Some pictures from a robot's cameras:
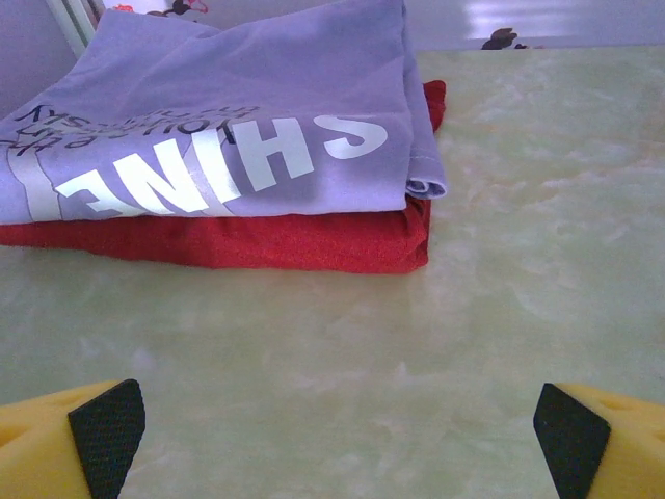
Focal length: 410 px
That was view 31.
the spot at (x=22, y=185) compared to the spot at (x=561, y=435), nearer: the spot at (x=561, y=435)
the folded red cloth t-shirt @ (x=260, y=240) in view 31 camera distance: 19.2 centimeters
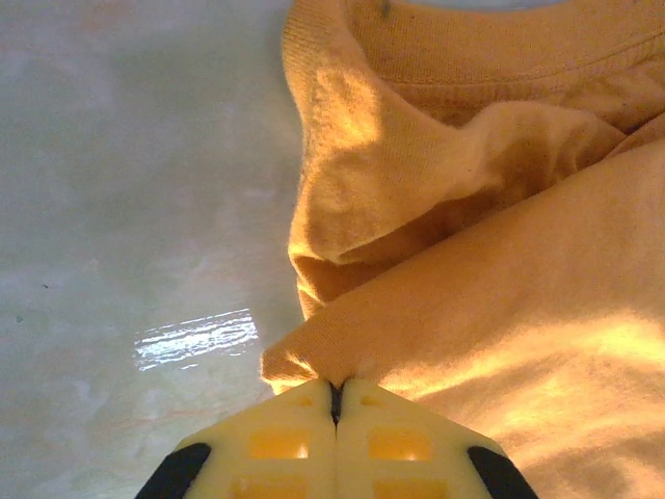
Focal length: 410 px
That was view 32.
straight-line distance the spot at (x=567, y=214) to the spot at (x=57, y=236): 14.7 centimeters
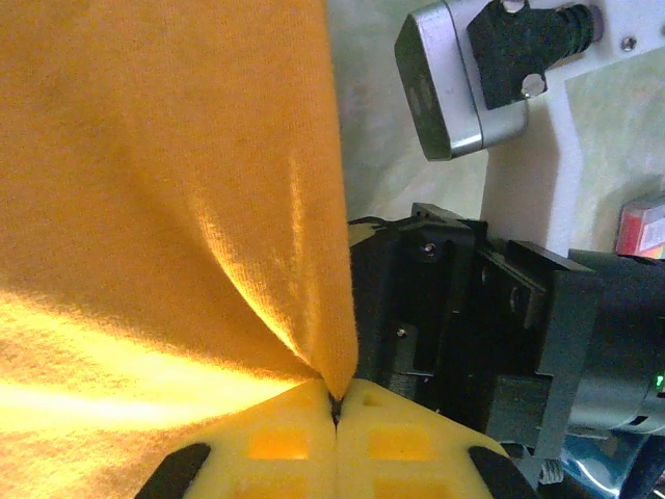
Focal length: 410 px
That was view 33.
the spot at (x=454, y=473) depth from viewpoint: 5.8 centimeters
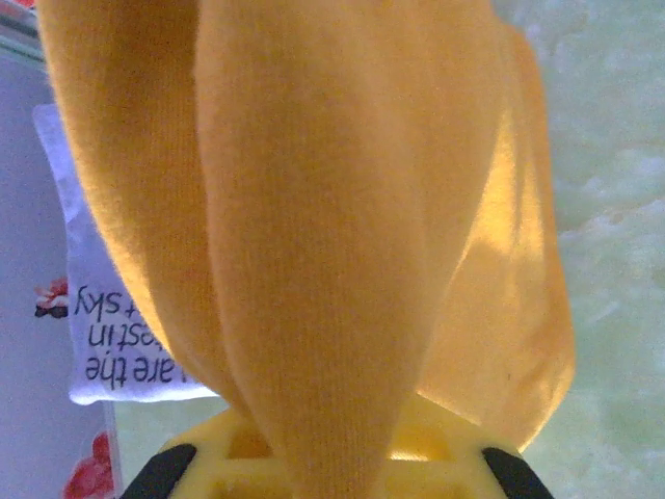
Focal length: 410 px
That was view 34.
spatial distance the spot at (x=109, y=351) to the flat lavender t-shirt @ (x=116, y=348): 0.5 centimeters
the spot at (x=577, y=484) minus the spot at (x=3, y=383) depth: -9.5 centimeters
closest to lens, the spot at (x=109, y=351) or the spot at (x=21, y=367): the spot at (x=109, y=351)
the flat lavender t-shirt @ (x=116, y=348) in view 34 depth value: 25.5 centimeters
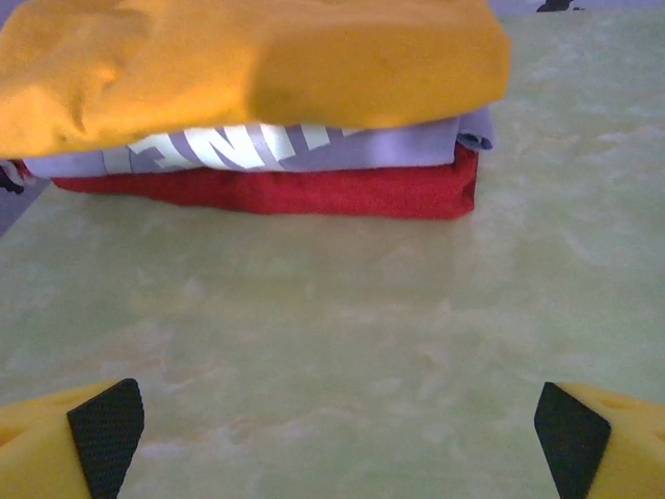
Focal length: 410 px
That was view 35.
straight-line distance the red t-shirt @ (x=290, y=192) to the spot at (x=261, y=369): 8.7 centimeters
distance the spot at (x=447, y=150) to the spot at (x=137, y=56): 13.6 centimeters
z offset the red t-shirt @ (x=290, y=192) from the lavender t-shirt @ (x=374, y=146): 3.3 centimeters
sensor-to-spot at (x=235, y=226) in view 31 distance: 19.0 centimeters
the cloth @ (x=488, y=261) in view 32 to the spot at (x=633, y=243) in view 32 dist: 5.3 centimeters
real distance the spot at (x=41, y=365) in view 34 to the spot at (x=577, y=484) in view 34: 41.3 centimeters
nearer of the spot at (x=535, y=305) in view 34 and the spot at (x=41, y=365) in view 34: the spot at (x=535, y=305) in view 34
